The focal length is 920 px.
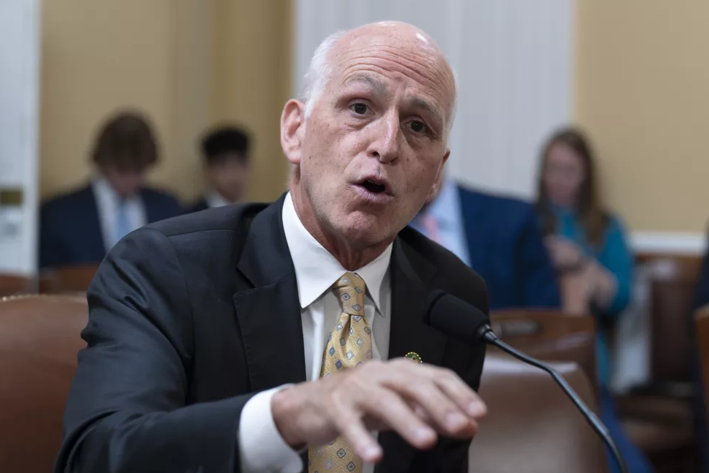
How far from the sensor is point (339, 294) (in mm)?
1473

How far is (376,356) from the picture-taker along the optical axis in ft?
4.86

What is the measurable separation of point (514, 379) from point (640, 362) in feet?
9.45

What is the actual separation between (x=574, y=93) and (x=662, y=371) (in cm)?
153

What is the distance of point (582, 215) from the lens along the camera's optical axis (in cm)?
447

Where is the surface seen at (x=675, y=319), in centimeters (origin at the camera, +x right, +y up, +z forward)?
(140, -36, 403)

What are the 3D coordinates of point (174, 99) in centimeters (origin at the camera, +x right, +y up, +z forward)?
(-108, 82, 552)

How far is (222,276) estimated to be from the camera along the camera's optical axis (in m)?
1.41

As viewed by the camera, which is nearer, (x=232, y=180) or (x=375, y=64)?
(x=375, y=64)

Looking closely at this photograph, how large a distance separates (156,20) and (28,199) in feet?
4.91

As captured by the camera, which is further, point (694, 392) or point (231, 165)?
point (231, 165)

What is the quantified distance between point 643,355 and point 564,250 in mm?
704

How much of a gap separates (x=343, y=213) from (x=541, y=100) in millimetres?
3546

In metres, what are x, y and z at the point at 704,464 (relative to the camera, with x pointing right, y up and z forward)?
(1.27, -0.83, 3.37)

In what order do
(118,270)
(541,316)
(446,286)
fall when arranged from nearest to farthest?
(118,270), (446,286), (541,316)

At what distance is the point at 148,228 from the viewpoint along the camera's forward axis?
1413 mm

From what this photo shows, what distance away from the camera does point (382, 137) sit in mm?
1396

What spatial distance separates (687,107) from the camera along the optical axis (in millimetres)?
4498

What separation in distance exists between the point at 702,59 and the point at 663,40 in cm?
21

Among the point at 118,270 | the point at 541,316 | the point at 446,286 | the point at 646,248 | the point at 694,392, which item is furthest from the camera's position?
the point at 646,248

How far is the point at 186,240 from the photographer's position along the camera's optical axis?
142 centimetres

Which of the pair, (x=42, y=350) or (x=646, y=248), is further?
(x=646, y=248)

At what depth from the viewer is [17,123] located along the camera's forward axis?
14.3ft
